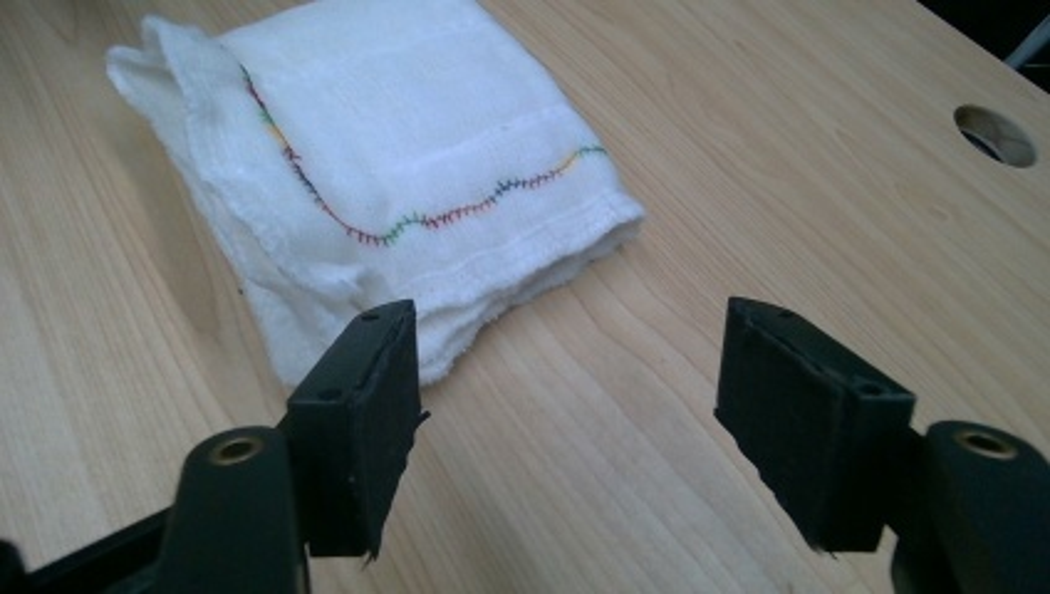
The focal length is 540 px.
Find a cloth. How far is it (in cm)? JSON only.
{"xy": [387, 154], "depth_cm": 17.5}
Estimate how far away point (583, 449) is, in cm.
16.5
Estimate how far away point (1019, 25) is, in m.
1.594
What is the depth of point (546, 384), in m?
0.173
